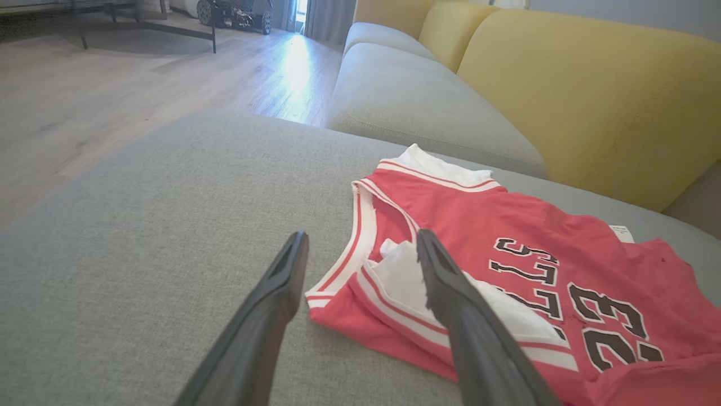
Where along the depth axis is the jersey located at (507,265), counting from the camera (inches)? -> ~10.3 inches.
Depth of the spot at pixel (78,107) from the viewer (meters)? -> ~1.012 meters.
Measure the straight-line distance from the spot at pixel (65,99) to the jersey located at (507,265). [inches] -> ~63.3 inches.
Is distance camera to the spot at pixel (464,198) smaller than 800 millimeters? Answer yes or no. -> Yes.
